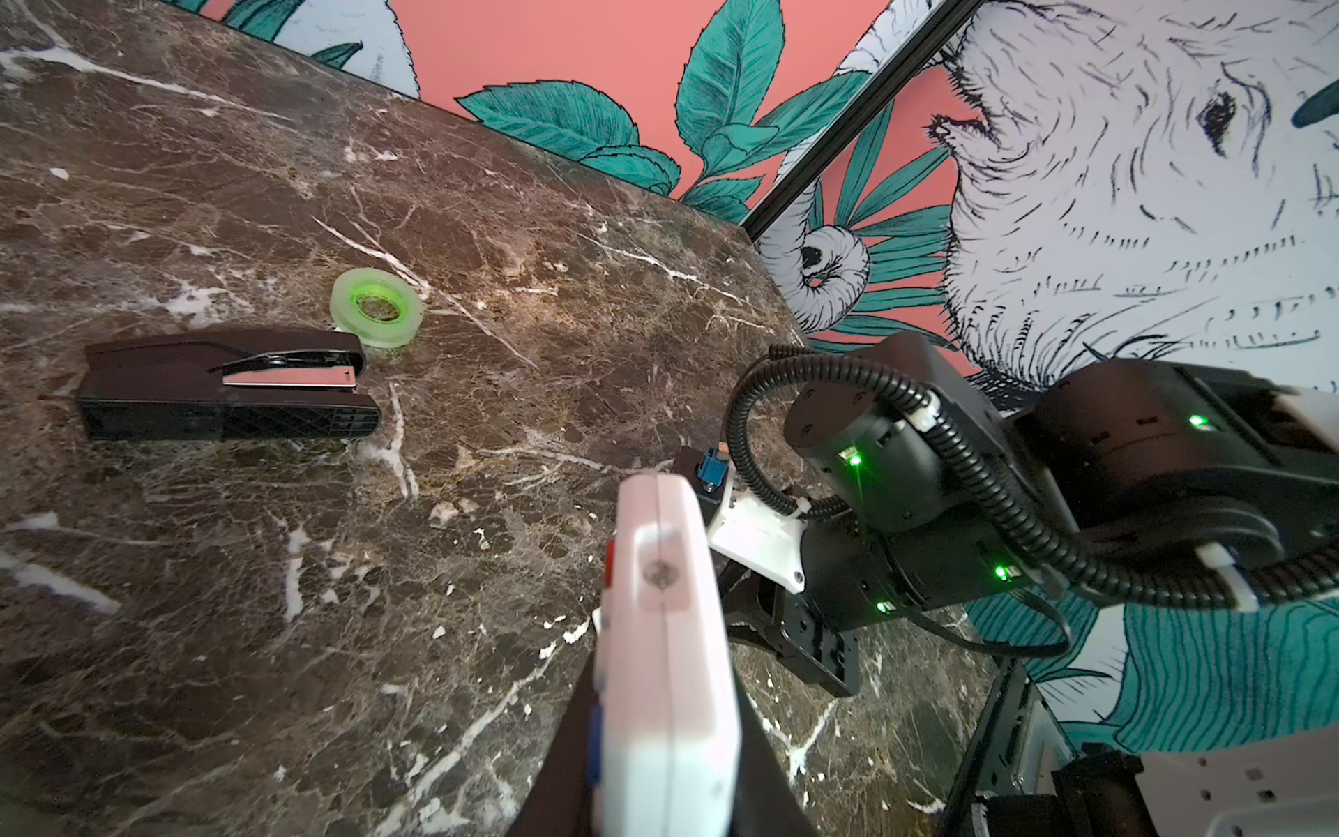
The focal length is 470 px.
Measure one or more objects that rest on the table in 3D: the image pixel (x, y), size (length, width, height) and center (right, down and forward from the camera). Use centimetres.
black stapler: [248, 383], [9.9, 4.7, 3.1], [-20.3, -1.4, 22.0] cm

